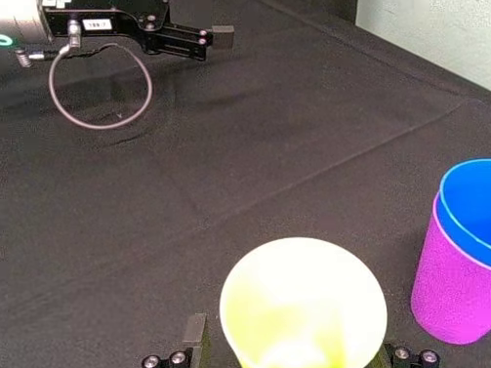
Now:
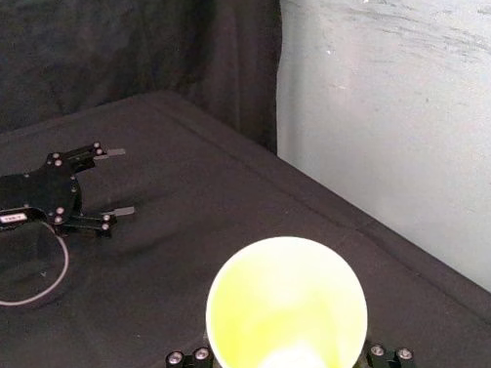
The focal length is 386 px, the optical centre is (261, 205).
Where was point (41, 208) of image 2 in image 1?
[130, 13]
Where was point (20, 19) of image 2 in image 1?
out of view
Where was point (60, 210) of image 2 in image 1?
[151, 17]
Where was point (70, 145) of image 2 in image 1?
hidden
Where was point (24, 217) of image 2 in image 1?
[109, 26]
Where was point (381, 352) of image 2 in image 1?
on the gripper
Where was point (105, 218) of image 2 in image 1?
[202, 33]
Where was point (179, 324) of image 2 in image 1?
[277, 167]
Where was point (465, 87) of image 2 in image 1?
out of view
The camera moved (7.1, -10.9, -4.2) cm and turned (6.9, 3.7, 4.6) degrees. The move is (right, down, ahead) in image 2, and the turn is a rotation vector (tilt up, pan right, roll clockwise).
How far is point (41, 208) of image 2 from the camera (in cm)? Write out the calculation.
Match in image 1: (130, 13)
Lens distortion: small
With the camera's turn undone = (130, 13) rotated by (-6.9, -3.7, -4.6) degrees = (96, 76)
Disparity in y = 76 − 208 = -132 px
Pixels from centre = 76 − 205 = -129 px
Depth = (focal length × move down − pixels from centre × move ahead) / disparity = (386 × (-10.9) − (-129) × (-4.2)) / (-132) = (-4207.4 − 541.8) / (-132) = -4749.2 / (-132) = 36.0 cm
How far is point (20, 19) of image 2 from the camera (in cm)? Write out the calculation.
Match in image 1: out of view, so can't triangulate
Depth by eye ≈ 63.4 cm
